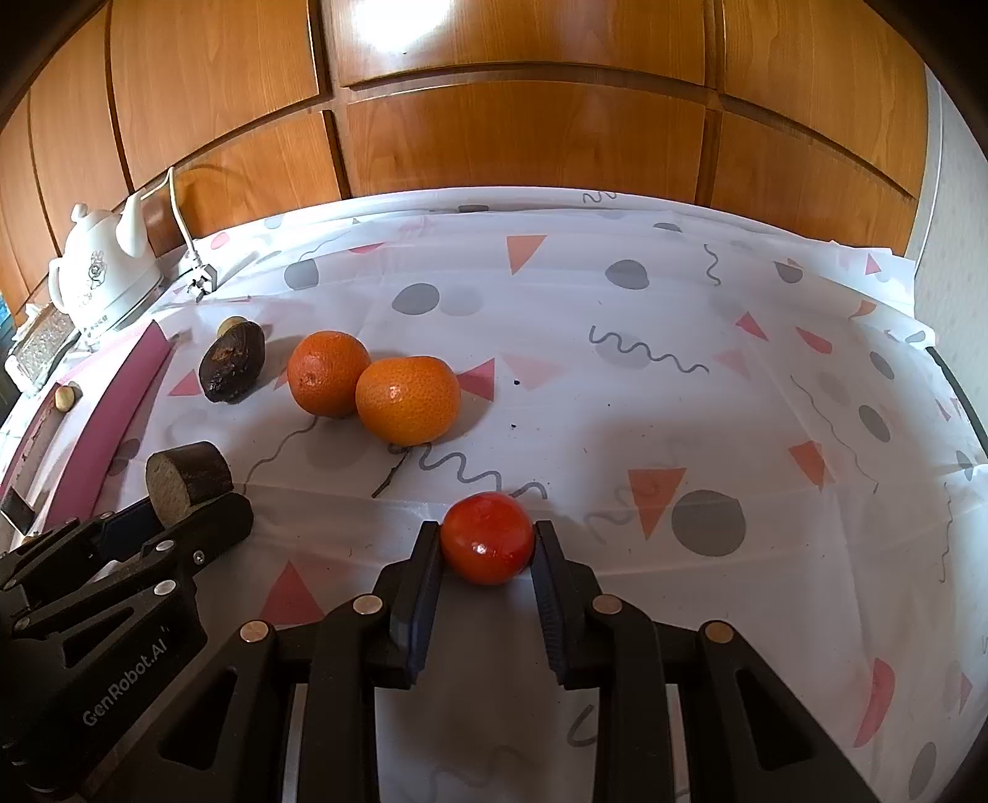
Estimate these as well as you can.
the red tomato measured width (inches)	1
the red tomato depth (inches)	4
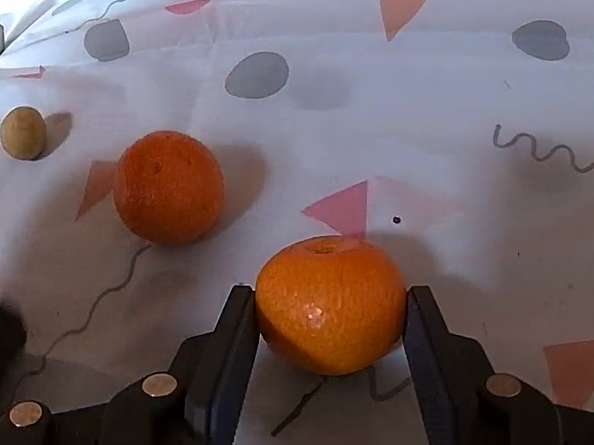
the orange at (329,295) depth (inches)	4
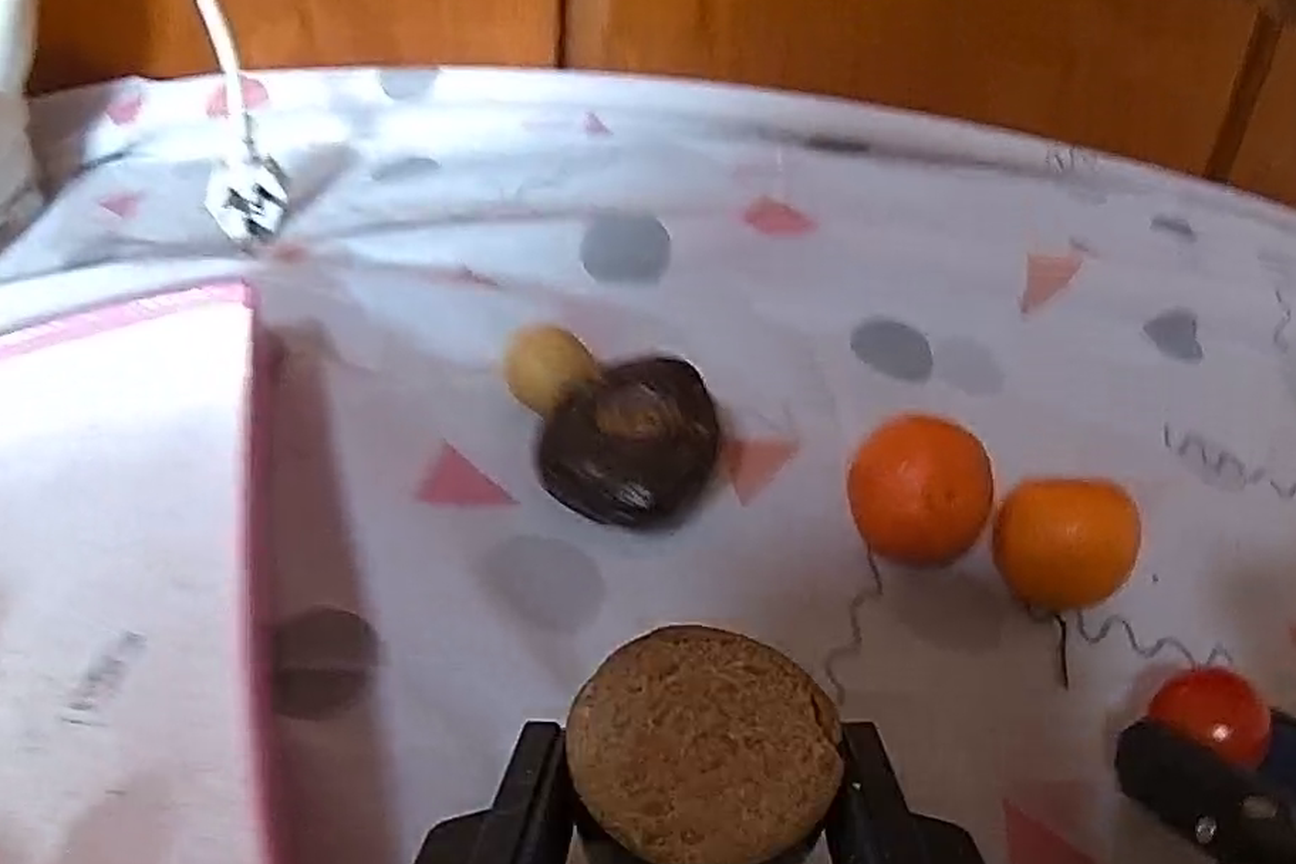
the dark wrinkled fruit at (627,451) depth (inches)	8
